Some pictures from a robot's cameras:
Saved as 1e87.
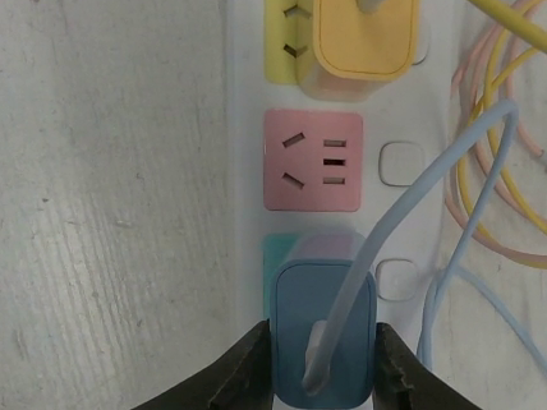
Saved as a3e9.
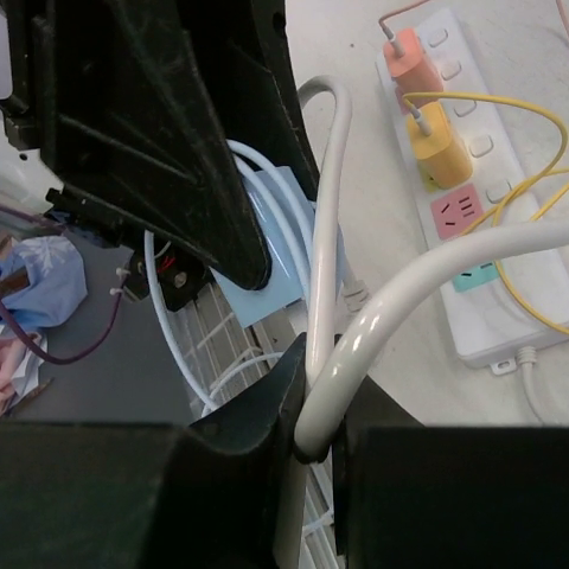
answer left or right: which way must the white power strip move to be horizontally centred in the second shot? Left
